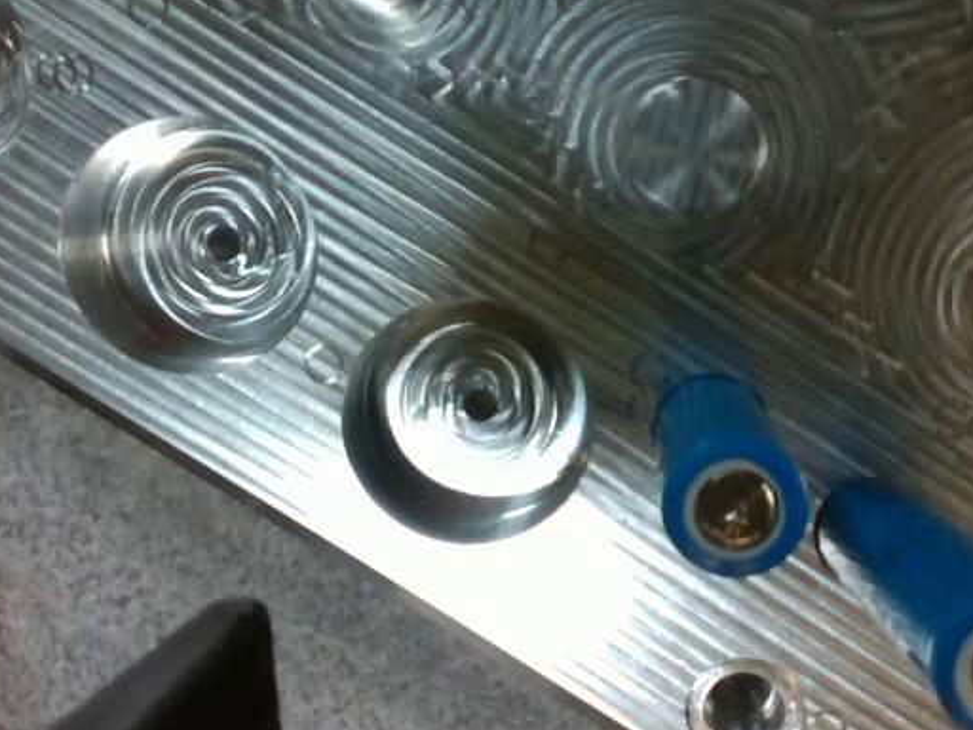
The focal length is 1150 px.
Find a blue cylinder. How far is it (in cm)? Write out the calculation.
Pixel: (736, 500)
Endpoints: (661, 507), (782, 447)
Span in pixels = √((782 - 661)² + (507 - 447)²) = 135 px
Actual span ≈ 1.6 cm
Distance = focal length × actual span / span in pixels = 1150 × 1.6 / 135 = 13.6 cm
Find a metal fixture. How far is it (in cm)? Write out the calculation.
Pixel: (466, 400)
Endpoints: (344, 421), (588, 421)
Span in pixels = 588 - 344 = 244 px
Actual span ≈ 3.9 cm
Distance = focal length × actual span / span in pixels = 1150 × 3.9 / 244 = 18.4 cm
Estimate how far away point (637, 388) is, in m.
0.184
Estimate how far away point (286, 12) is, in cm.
17.7
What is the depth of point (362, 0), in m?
0.176
